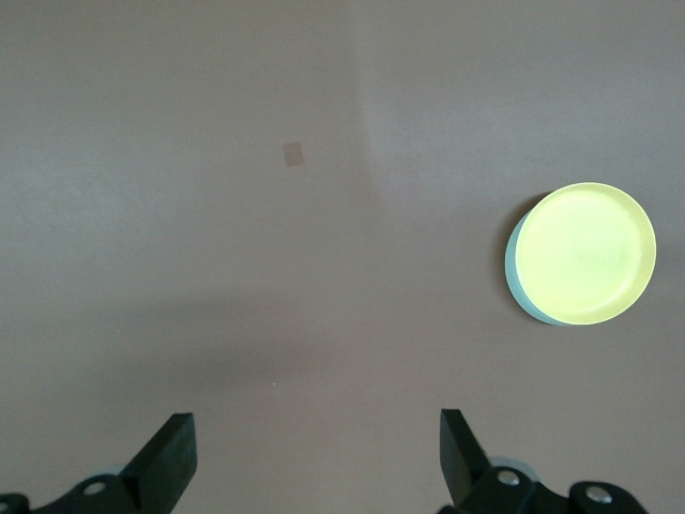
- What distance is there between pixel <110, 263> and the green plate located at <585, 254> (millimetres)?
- I'd say 649 millimetres.
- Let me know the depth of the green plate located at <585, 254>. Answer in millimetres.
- Estimated at 559 millimetres.
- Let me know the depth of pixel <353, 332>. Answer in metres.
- Its depth is about 0.580 metres.
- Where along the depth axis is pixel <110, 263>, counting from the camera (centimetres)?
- Close to 56.7 centimetres.
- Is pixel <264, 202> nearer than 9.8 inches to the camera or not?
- no
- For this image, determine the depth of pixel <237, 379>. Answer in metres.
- About 0.585 metres from the camera.
